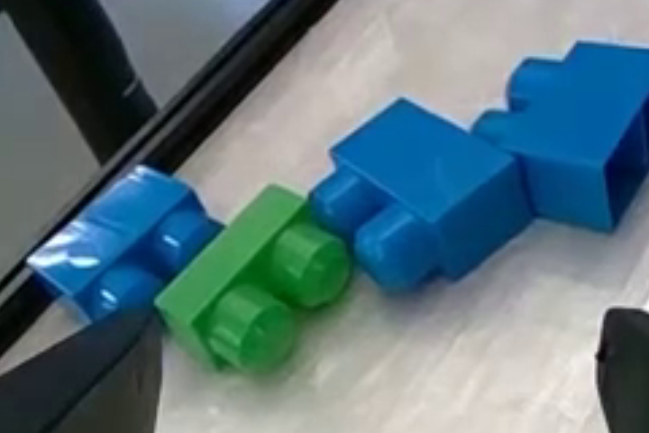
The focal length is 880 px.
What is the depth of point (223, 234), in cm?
32.1
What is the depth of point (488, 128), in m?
0.317
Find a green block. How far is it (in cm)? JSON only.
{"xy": [269, 269], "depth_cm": 31.3}
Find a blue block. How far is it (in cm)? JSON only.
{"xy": [420, 198], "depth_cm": 30.1}
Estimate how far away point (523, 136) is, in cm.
30.5
